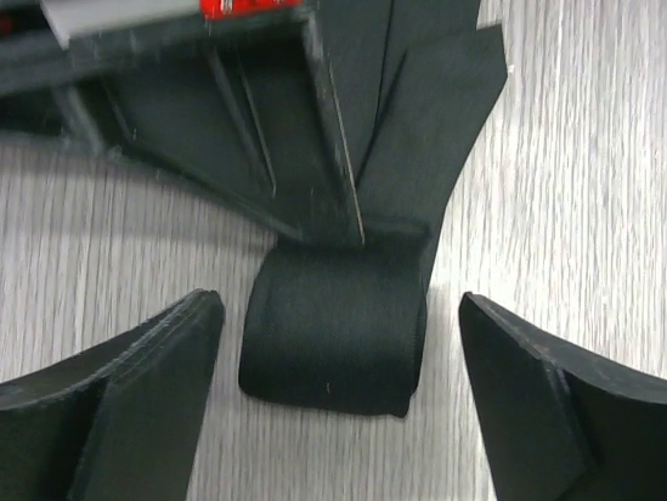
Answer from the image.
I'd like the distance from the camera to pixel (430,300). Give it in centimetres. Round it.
around 17 centimetres
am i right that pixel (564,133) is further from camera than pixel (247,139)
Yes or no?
yes
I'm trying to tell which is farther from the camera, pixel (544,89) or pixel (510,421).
pixel (544,89)
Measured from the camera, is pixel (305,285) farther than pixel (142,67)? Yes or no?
yes
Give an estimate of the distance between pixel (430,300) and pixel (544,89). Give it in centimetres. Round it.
around 9 centimetres
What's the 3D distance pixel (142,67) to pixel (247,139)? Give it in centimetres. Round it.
around 3 centimetres
